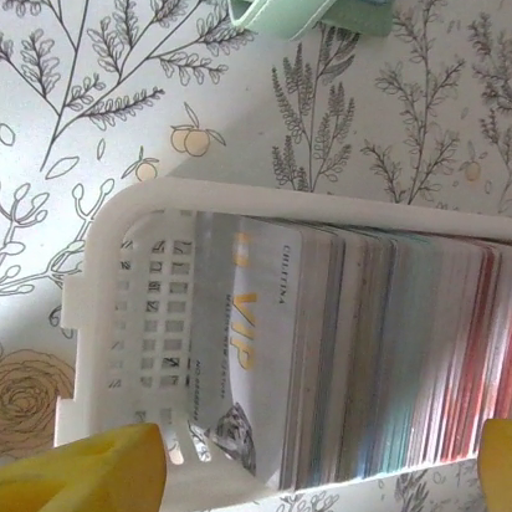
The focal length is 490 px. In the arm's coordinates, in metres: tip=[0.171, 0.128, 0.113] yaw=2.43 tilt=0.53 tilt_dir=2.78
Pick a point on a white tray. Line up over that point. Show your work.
White tray: at (126, 321)
Going straight down, the gripper lands at: (187, 296)
Gap right in the image ≈ -0.022 m
Gap up in the image ≈ -0.007 m
Image right, in the arm's axes = (cos(yaw), sin(yaw)) = (cos(2.43), sin(2.43)) = (-0.757, 0.653)
Image up, in the arm's axes = (-sin(yaw), cos(yaw)) = (-0.653, -0.757)
Move = gap right · image right + gap up · image up = -0.022 · (-0.757, 0.653) + (-0.007) · (-0.653, -0.757) = (0.021, -0.009) m
New position = tip + move = (0.171, 0.128) + (0.021, -0.009) = (0.192, 0.119) m
Length of the move = √(0.021² + (-0.009)²) = 0.023 m
Lined up before moving (within 0.02 m)? 0.023 ≥ 0.02, so no
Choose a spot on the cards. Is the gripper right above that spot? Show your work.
Cards: at (438, 361)
Going straight down, the gripper lands at: (187, 296)
Gap right in the image ≈ 0.072 m
Gap up in the image ≈ -0.020 m
Image right, in the arm's axes = (cos(yaw), sin(yaw)) = (cos(2.43), sin(2.43)) = (-0.757, 0.653)
Image up, in the arm's axes = (-sin(yaw), cos(yaw)) = (-0.653, -0.757)
Move = gap right · image right + gap up · image up = 0.072 · (-0.757, 0.653) + (-0.020) · (-0.653, -0.757) = (-0.041, 0.062) m
New position = tip + move = (0.171, 0.128) + (-0.041, 0.062) = (0.130, 0.190) m
Length of the move = √((-0.041)² + 0.062²) = 0.074 m
Lined up (within 0.02 m)? 0.074 ≥ 0.02, so no
